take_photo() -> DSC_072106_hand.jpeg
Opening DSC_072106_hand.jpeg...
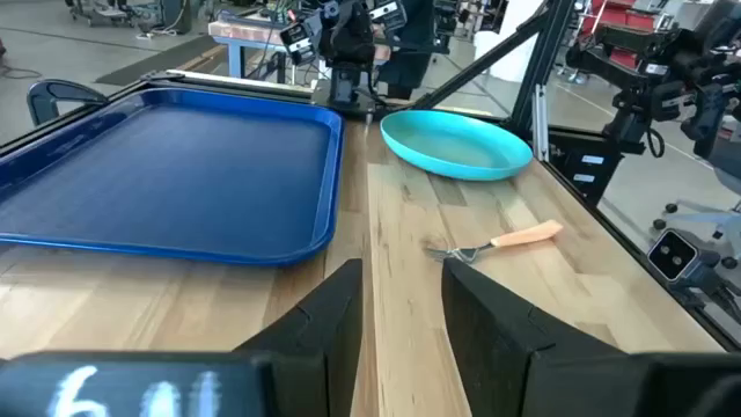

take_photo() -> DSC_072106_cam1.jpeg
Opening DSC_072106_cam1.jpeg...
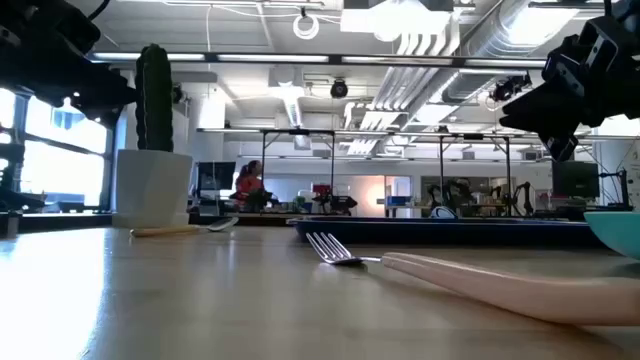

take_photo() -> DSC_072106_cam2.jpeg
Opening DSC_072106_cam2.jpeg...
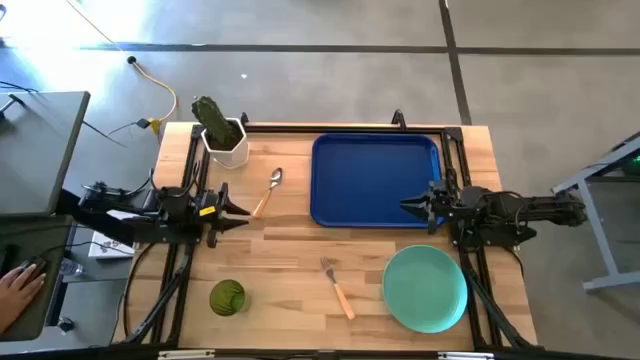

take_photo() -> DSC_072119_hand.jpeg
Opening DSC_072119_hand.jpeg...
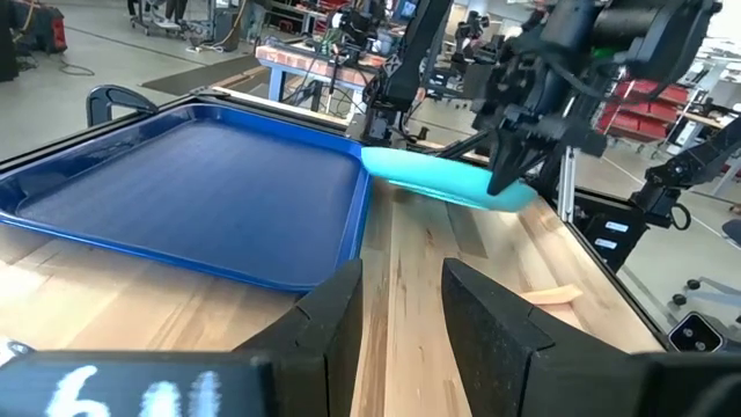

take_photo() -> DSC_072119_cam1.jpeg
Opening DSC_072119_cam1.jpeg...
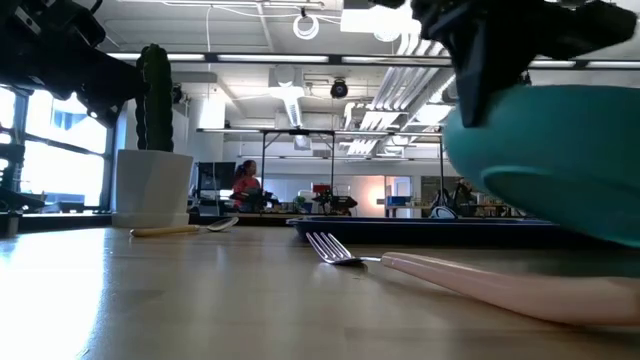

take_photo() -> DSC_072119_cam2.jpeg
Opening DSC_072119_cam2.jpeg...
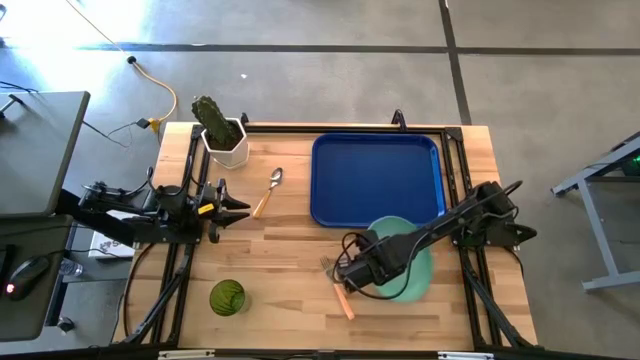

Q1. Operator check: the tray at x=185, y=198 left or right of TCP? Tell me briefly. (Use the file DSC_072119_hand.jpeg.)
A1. Aligning the TCP with the tray at x=185, y=198 requires a shift to the left.

